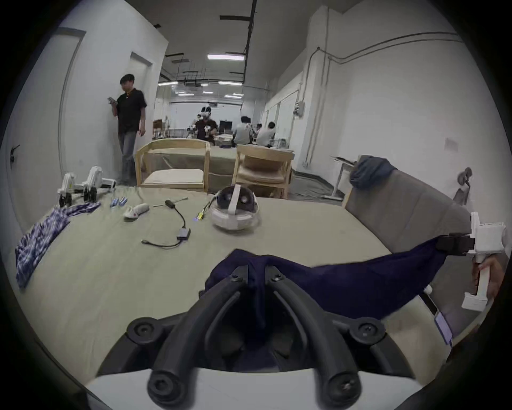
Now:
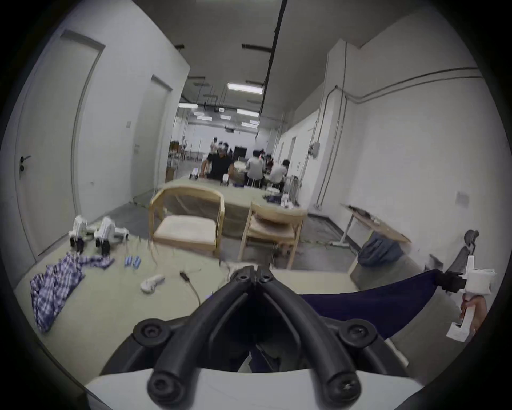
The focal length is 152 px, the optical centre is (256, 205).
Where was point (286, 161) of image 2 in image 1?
[272, 123]
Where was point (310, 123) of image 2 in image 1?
[294, 86]
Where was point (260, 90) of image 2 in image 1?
[241, 59]
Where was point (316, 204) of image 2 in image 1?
[305, 162]
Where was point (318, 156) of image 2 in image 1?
[303, 115]
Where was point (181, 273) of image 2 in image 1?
[166, 201]
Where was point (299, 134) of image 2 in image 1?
[283, 98]
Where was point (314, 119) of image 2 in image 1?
[298, 81]
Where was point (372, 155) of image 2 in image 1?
[358, 110]
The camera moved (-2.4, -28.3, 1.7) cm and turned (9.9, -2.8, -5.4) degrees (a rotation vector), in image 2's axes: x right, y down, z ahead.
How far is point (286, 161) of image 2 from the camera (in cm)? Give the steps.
In image 1: (272, 123)
Lens distortion: too large to triangulate
Depth by eye: about 436.4 cm
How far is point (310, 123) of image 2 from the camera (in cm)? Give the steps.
In image 1: (294, 86)
Lens distortion: too large to triangulate
Depth by eye: about 426.2 cm
